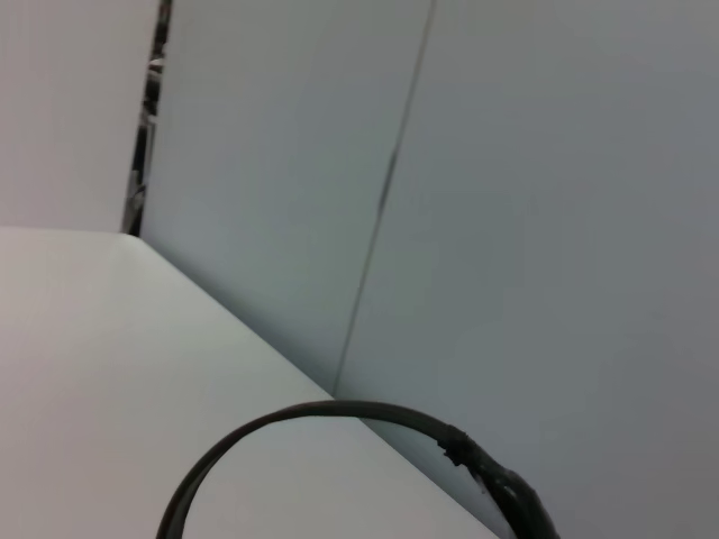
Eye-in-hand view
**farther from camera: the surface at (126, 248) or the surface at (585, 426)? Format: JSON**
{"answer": "surface at (126, 248)"}

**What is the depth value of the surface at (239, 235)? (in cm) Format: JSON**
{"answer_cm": 68.0}

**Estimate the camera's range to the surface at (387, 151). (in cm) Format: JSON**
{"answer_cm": 52.5}

